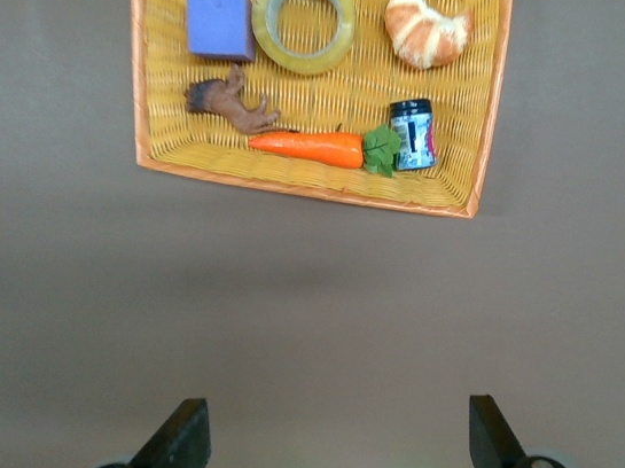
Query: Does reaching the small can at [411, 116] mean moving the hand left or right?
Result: right
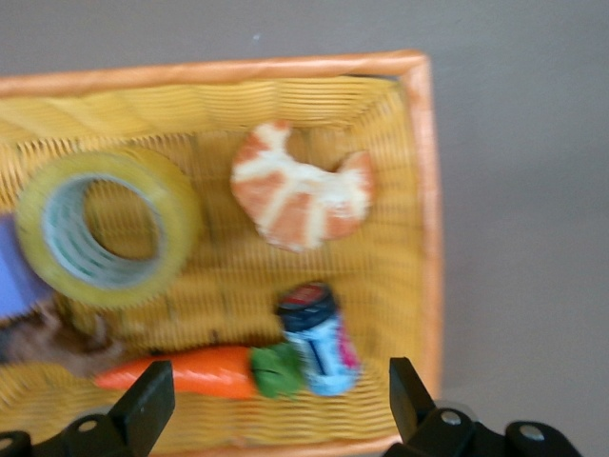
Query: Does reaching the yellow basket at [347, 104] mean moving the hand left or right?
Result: right
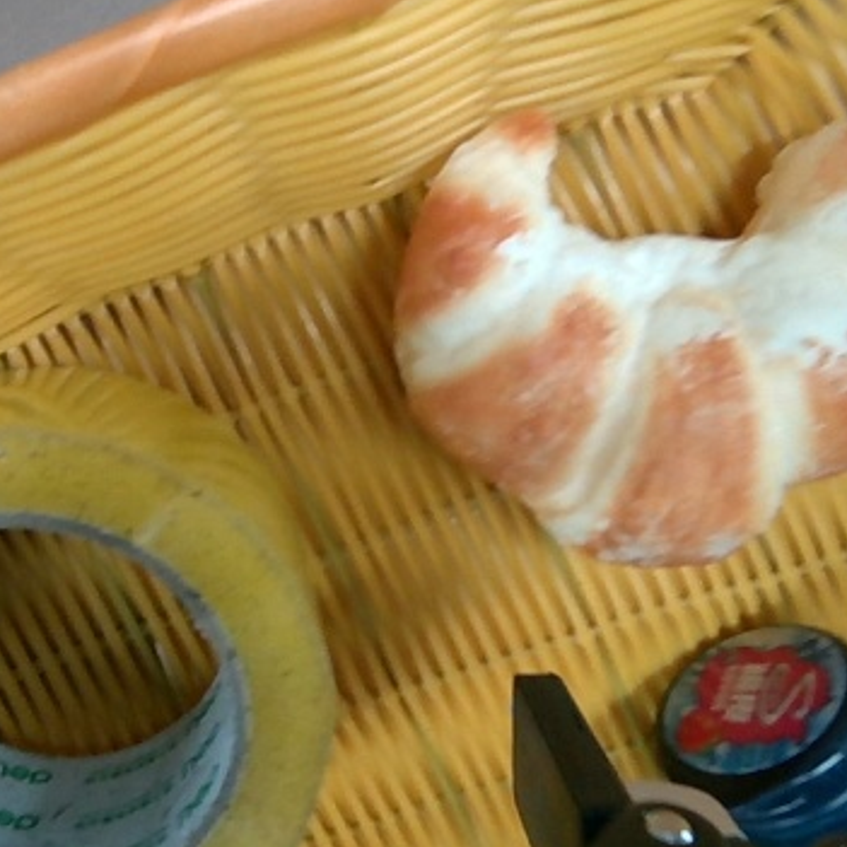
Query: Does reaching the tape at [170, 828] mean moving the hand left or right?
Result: left
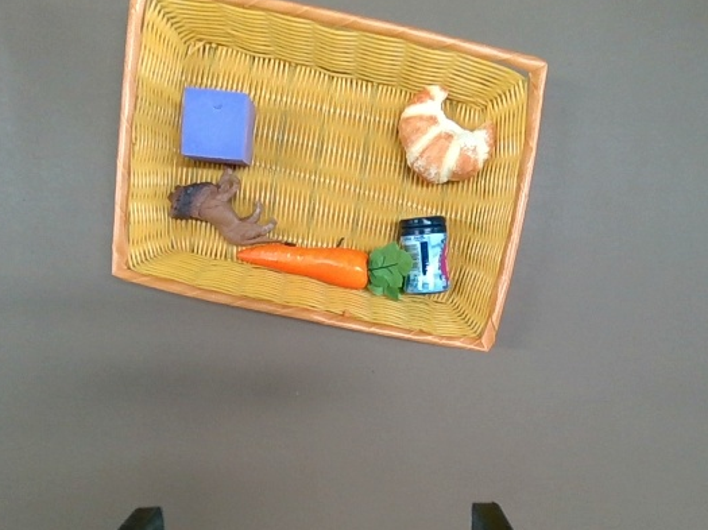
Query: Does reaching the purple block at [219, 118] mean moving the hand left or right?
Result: left
